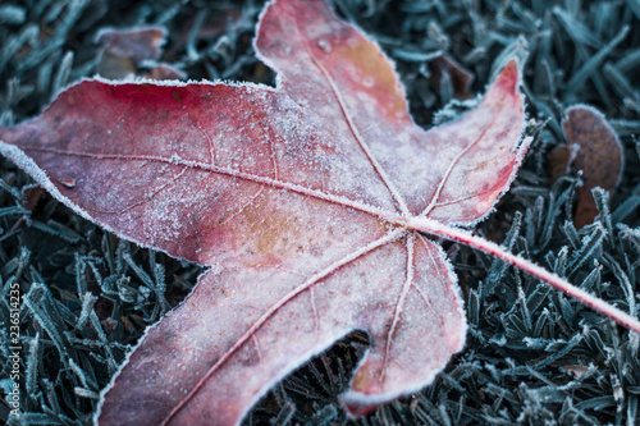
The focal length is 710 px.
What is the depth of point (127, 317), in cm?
14.5
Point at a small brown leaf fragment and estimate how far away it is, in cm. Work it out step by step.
Location: (590, 156)
Endpoints: (586, 105), (592, 221)
Size in the image = √((592 − 586)² + (221 − 105)²) = 116 px
Real size ≈ 2.6 cm
Depth = focal length × real size ÷ size in the image = 710 × 2.6 ÷ 116 = 15.9 cm
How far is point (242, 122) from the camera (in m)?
0.135
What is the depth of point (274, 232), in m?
0.130
